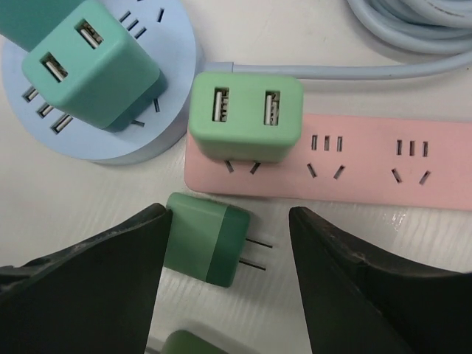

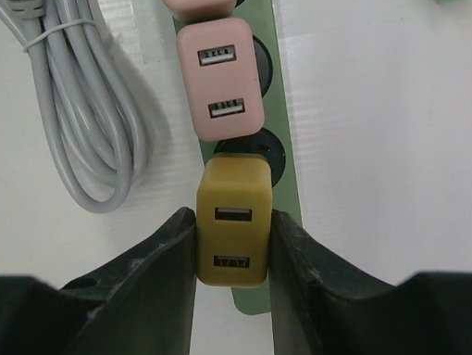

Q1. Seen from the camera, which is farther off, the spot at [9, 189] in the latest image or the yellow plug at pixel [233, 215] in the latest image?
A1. spot at [9, 189] in the latest image

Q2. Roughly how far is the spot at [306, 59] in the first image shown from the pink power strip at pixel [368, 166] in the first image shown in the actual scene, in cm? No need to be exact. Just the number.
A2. 8

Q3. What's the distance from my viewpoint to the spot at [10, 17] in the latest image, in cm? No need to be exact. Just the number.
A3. 16

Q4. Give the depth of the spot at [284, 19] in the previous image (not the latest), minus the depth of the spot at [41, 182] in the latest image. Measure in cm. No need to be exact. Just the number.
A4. -3

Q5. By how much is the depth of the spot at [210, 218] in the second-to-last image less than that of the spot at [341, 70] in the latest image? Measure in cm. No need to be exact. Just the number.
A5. 5

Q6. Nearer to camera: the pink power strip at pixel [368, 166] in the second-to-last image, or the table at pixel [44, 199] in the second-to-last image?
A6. pink power strip

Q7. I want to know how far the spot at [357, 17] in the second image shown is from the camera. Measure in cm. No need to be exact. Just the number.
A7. 19

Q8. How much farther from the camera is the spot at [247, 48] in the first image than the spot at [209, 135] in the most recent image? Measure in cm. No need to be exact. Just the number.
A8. 5

